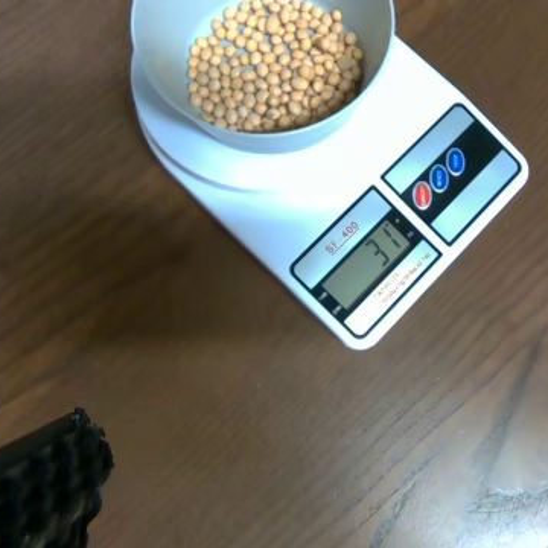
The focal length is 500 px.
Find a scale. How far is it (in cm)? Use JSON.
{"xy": [358, 212], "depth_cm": 27.2}
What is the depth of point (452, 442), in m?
0.271
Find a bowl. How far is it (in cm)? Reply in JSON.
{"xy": [168, 25], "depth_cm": 23.7}
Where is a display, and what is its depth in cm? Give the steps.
Position in the image: (384, 245)
Edge pixels: (334, 297), (399, 231)
Size in pixels = √((399 - 334)² + (297 - 231)²) = 93 px
Physical size ≈ 5.1 cm
Distance = focal length × physical size / size in pixels = 500 × 5.1 / 93 = 27.4 cm
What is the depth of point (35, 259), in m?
0.279
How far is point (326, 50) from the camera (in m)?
0.254
